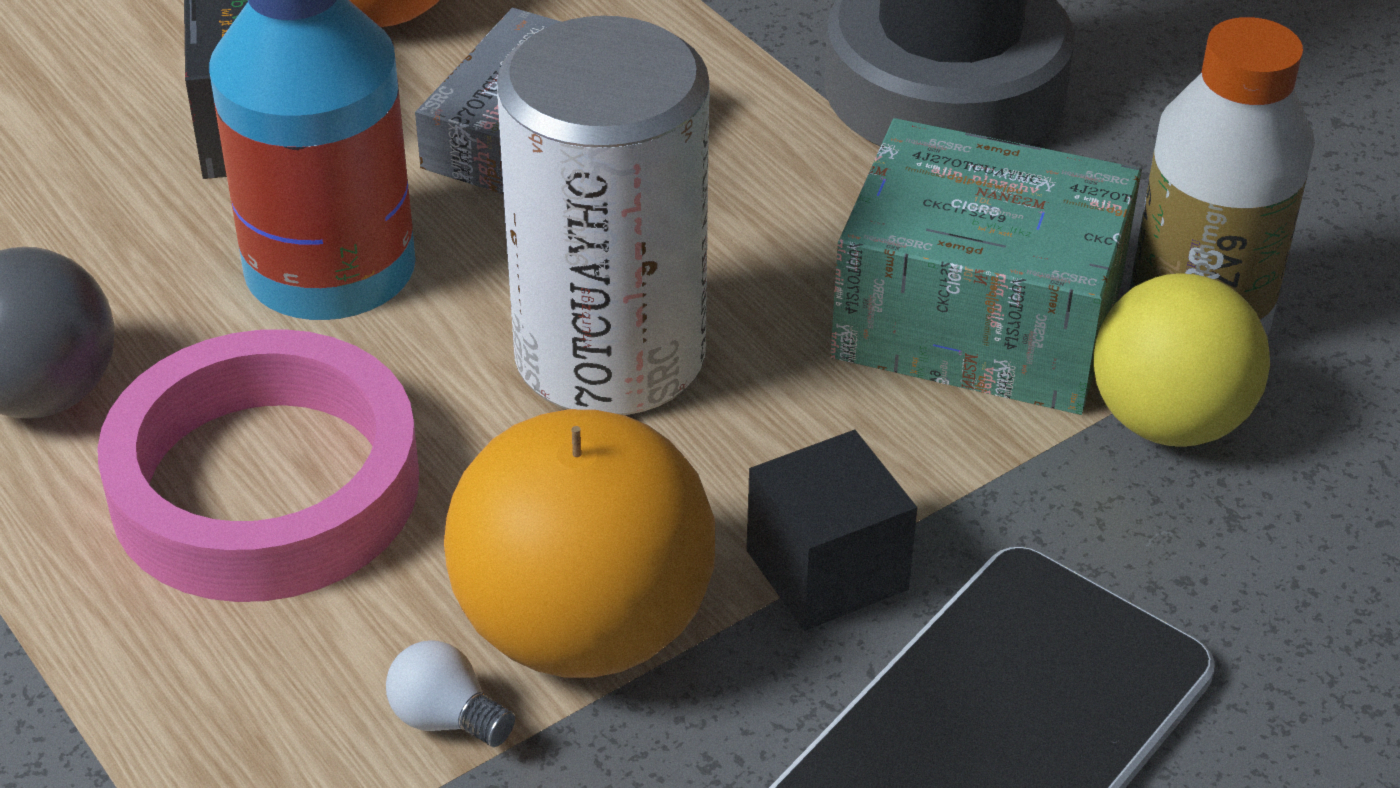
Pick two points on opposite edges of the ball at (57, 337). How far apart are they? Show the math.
True size ≈ 5.2 cm
Edge pixels: (57, 253), (57, 412)
Apparent size = 412 - 253 = 159 px
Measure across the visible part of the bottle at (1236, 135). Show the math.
True size ≈ 8.7 cm
Edge pixels: (1203, 275), (1264, 19)
Apparent size = √((1264 - 1203)² + (275 - 19)²) = 263 px
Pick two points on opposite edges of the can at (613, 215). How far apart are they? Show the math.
True size ≈ 6.4 cm
Edge pixels: (505, 215), (707, 215)
Apparent size = 707 - 505 = 202 px
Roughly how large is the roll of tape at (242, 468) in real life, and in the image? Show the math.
True size ≈ 9.8 cm
Edge pixels: (104, 490), (415, 441)
Apparent size = √((415 - 104)² + (490 - 441)²) = 315 px
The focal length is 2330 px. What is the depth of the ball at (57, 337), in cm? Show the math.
Distance from the camera = focal length × true size / apparent size = 2330 × 5.2 / 159 = 76.2 cm
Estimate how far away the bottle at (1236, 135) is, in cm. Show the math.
Distance from the camera = focal length × true size / apparent size = 2330 × 8.7 / 263 = 77.1 cm
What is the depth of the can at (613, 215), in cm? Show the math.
Distance from the camera = focal length × true size / apparent size = 2330 × 6.4 / 202 = 73.8 cm
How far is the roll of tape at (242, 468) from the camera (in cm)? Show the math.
Distance from the camera = focal length × true size / apparent size = 2330 × 9.8 / 315 = 72.5 cm
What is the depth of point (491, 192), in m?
0.87
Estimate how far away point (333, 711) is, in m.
0.69
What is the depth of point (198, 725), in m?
0.69
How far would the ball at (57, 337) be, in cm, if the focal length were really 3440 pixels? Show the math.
Distance from the camera = focal length × true size / apparent size = 3440 × 5.2 / 159 = 112.5 cm
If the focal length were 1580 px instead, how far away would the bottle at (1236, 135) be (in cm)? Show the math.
Distance from the camera = focal length × true size / apparent size = 1580 × 8.7 / 263 = 52.3 cm
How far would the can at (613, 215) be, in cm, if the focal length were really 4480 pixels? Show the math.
Distance from the camera = focal length × true size / apparent size = 4480 × 6.4 / 202 = 141.9 cm
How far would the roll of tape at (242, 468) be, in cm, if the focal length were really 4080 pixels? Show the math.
Distance from the camera = focal length × true size / apparent size = 4080 × 9.8 / 315 = 126.9 cm
